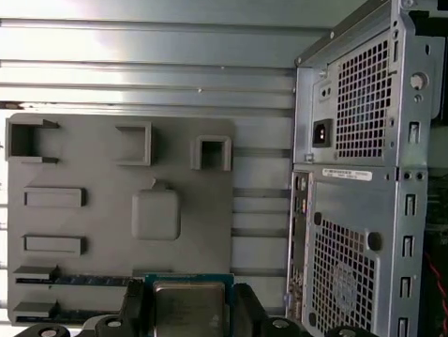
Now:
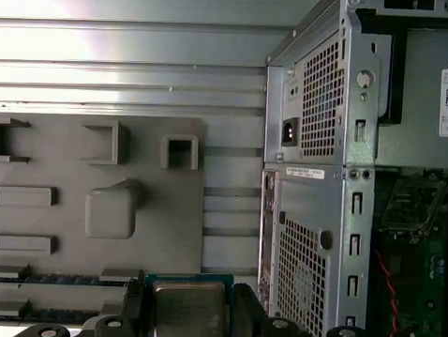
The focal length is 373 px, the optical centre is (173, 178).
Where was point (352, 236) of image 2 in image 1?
[405, 237]
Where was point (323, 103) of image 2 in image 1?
[364, 105]
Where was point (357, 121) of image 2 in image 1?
[411, 123]
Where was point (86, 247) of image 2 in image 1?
[115, 248]
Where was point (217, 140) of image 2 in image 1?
[246, 141]
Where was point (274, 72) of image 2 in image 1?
[303, 73]
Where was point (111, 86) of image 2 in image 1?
[139, 87]
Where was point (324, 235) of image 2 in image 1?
[372, 236]
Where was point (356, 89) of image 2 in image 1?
[410, 91]
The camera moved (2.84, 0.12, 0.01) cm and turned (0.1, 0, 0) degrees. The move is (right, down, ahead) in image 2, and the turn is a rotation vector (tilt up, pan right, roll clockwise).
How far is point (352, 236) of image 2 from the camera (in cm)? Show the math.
Match in image 1: (405, 237)
Lens distortion: small
Corrected for the turn = (405, 237) rotated by (-0.1, 0, 0) degrees = (405, 238)
Parallax in x = 405 - 352 = 53 px
Pixels from centre = 405 - 173 = 232 px
Depth = (focal length * move right - pixels from centre * move ahead) / parallax = (373 * 2.84 - 232 * 0.01) / 53 = (1059.32 - 2.32) / 53 = 1057 / 53 = 19.9 cm
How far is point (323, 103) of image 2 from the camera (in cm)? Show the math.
Match in image 1: (364, 105)
Lens distortion: small
Corrected for the turn = (364, 105) rotated by (-0.1, 0, 0) degrees = (364, 106)
Parallax in x = 364 - 323 = 41 px
Pixels from centre = 364 - 173 = 191 px
Depth = (focal length * move right - pixels from centre * move ahead) / parallax = (373 * 2.84 - 191 * 0.01) / 41 = (1059.32 - 1.91) / 41 = 1057.41 / 41 = 25.8 cm
